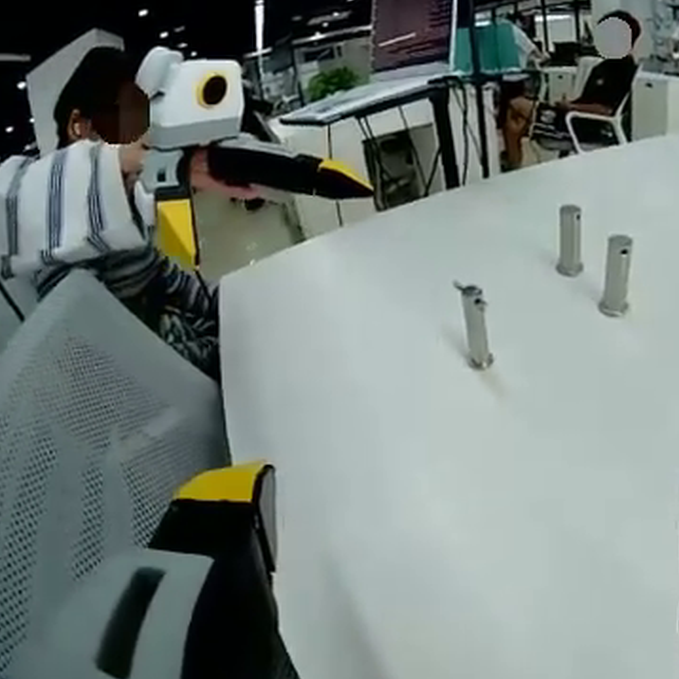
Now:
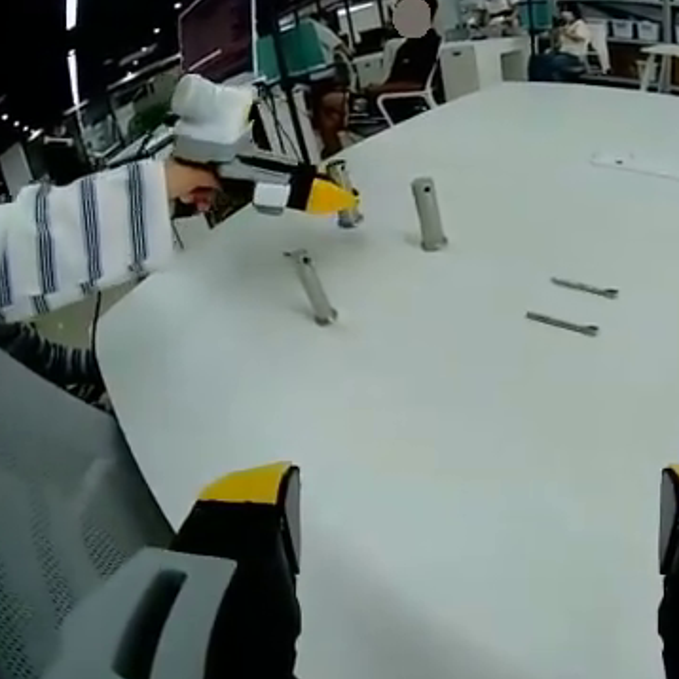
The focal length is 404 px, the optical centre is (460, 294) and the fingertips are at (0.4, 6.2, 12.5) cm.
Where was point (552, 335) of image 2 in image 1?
out of view
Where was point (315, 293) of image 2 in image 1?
[476, 333]
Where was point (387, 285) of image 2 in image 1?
[557, 342]
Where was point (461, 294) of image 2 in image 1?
[632, 380]
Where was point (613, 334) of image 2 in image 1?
out of view
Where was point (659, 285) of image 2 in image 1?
out of view
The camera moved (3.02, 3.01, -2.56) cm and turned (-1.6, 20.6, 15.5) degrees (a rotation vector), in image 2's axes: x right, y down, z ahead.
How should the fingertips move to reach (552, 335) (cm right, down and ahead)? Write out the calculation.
In image 1: out of view, so can't triangulate
Depth by eye ≈ 26.2 cm
Right of the camera = (x - centre x) · depth / focal length = (552 - 460) · 26.2 / 404 = 6.0 cm
Down from the camera = (y - centre y) · depth / focal length = (335 - 294) · 26.2 / 404 = 2.7 cm
From the fingertips = (right, down, depth) - fingertips = (6.0, 2.7, 26.2) - (0.4, 6.2, 12.5) = (5.6, -3.5, 13.7) cm
Would the fingertips close on that exact spot? no
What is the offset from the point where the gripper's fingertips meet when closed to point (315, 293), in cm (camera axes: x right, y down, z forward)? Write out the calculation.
In image 1: (476, 333)
Lens distortion: small
Corrected for the turn = (476, 333) rotated by (1.6, -20.6, -15.5) degrees = (337, 338)
Parallax in y = 338 - 293 = 45 px
Pixels from centre = 338 - 294 = 44 px
Depth = (focal length · move down - pixels from centre · move ahead) / parallax = (404 · 3.01 - 44 · (-2.56)) / 45 = (1216.04 - (-112.64)) / 45 = 1328.68 / 45 = 29.5 cm
Right of the camera ≈ -11.1 cm
Down from the camera ≈ -0.1 cm
From the fingertips = (right, down, depth) - fingertips = (-11.1, -0.1, 29.5) - (0.4, 6.2, 12.5) = (-11.5, -6.3, 17.0) cm
Would the fingertips close on that exact spot? no
